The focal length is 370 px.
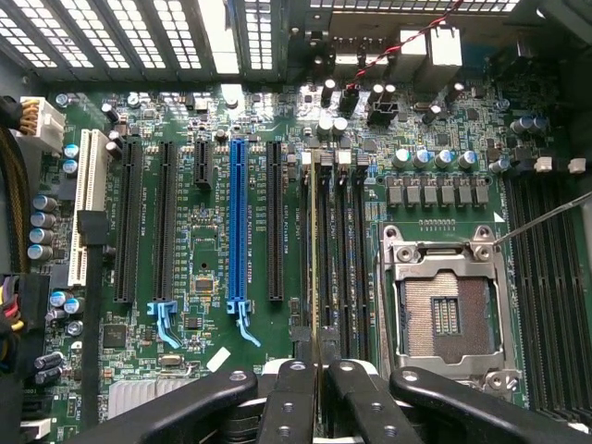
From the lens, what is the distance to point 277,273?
0.659ft

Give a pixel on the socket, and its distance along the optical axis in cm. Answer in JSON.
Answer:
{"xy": [444, 310], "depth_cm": 20.3}

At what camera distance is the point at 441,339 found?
0.200 m

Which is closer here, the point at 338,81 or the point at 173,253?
the point at 173,253

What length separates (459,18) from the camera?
0.659 feet

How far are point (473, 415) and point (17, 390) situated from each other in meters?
0.190

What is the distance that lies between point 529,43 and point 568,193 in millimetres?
93

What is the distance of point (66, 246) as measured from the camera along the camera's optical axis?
202mm

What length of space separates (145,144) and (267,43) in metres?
0.092

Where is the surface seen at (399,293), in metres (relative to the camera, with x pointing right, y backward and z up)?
(0.058, -0.204, -0.038)

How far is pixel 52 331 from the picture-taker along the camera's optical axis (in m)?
0.194

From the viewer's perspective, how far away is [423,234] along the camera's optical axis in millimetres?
213

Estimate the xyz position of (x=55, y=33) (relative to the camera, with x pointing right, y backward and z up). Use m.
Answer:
(-0.119, -0.179, 0.096)

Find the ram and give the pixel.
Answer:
(314,250)

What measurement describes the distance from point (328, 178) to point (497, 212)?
0.105 metres

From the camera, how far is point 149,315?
198 mm

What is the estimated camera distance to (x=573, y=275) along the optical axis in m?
0.210

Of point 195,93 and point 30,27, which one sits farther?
point 195,93
